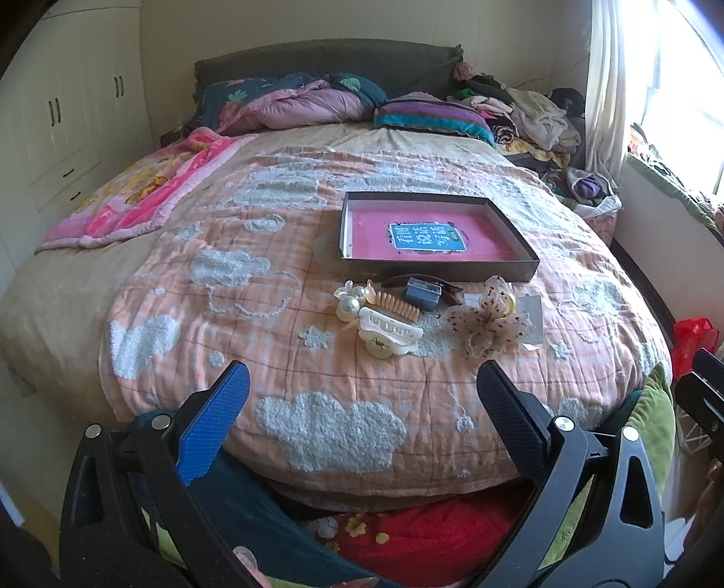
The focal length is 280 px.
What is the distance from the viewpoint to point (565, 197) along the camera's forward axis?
4.111 feet

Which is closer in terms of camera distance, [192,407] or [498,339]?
[192,407]

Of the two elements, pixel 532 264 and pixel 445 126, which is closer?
pixel 532 264

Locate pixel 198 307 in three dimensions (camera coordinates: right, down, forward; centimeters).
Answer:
(-22.6, 2.8, 34.1)

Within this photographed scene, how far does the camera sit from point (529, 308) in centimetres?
30.5

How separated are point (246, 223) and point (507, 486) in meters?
0.623

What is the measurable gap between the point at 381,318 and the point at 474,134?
1296mm

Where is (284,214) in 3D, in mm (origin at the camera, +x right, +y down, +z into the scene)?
(-149, -143, 514)

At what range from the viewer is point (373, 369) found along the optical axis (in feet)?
0.948

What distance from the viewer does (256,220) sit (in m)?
0.497

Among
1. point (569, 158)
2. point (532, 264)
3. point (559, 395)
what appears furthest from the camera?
point (569, 158)

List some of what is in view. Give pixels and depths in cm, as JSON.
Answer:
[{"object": "pearl ornament", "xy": [349, 301], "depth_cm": 32.1}, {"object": "dotted sheer bow", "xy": [491, 319], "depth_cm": 30.5}, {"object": "beige spiral clip", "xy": [398, 307], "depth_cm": 34.0}, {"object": "small blue clip", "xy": [423, 293], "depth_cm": 33.8}, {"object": "headboard", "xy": [325, 58], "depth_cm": 157.4}, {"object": "pink blanket", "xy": [149, 189], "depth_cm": 66.9}]

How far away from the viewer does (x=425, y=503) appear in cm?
26.8

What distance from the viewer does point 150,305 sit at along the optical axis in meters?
0.331

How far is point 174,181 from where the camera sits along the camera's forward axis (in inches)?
26.47

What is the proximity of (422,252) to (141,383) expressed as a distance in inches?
17.66

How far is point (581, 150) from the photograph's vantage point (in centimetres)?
129.4

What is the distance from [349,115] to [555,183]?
128.7 cm
